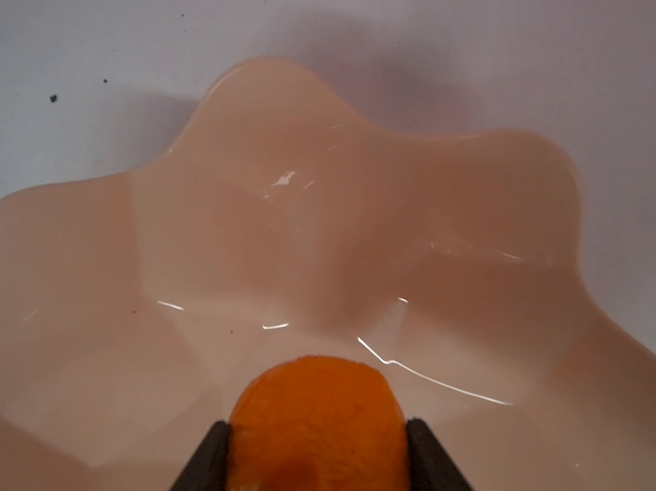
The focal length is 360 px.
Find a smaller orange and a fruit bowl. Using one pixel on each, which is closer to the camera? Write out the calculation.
Smaller orange: pixel (317, 447), depth ≈ 7.4 cm
Fruit bowl: pixel (307, 231), depth ≈ 15.9 cm
Depths: 7.4 < 15.9
Closer to the camera: smaller orange
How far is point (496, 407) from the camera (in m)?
0.153
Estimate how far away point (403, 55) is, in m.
0.186
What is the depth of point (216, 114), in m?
0.122
